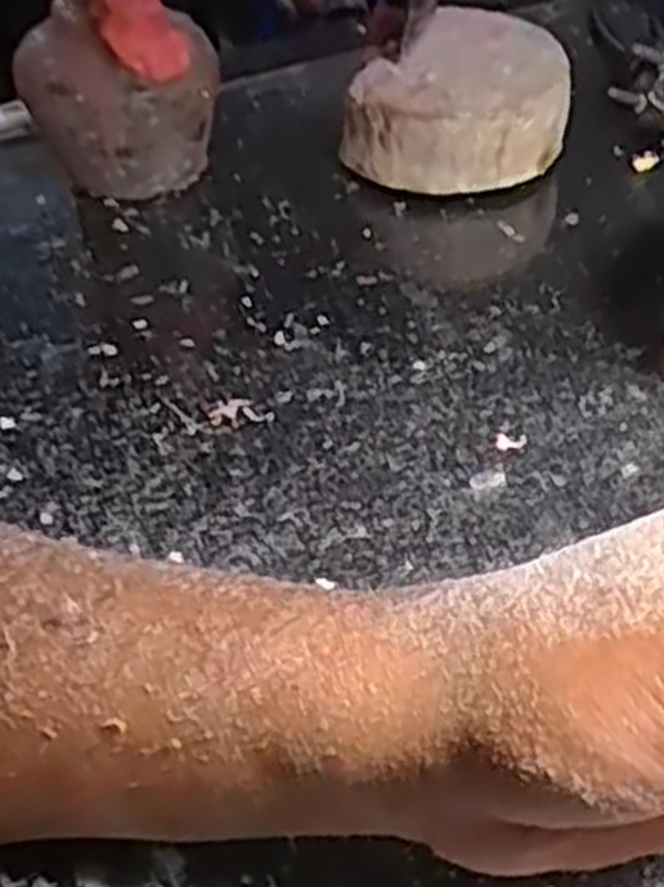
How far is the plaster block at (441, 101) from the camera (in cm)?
45.6
